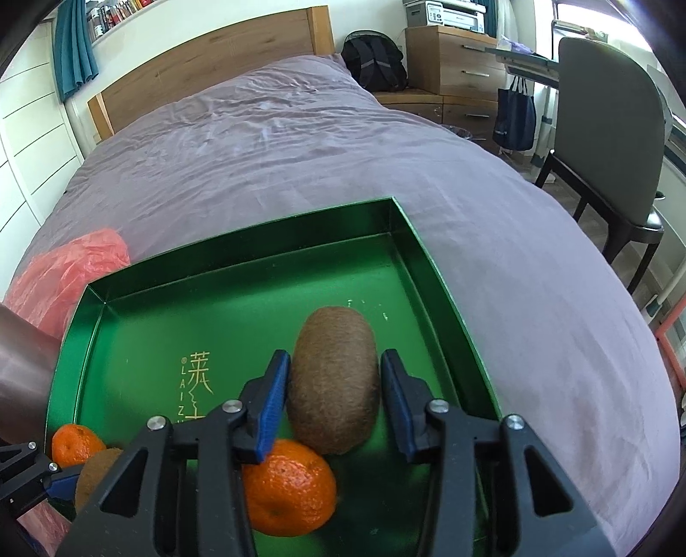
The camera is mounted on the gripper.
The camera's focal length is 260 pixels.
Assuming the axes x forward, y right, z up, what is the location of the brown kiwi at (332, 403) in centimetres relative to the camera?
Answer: (9.0, -0.1, -4.2)
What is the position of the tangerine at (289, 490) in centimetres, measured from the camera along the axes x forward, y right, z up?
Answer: (6.7, -1.5, -6.7)
